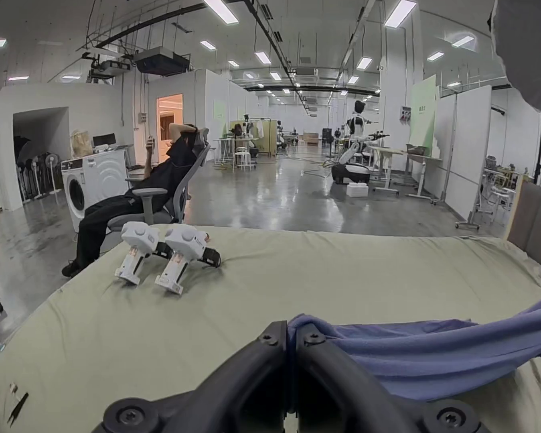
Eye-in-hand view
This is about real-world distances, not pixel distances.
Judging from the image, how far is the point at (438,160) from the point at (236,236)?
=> Around 3.61m.
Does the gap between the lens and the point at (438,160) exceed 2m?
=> Yep.
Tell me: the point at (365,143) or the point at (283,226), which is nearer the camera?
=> The point at (283,226).
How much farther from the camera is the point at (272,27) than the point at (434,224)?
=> Around 3.15m.
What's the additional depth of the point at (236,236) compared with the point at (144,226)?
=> Around 0.27m.
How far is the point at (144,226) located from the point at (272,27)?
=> Around 7.44m.
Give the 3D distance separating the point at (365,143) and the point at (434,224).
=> Around 2.17m.
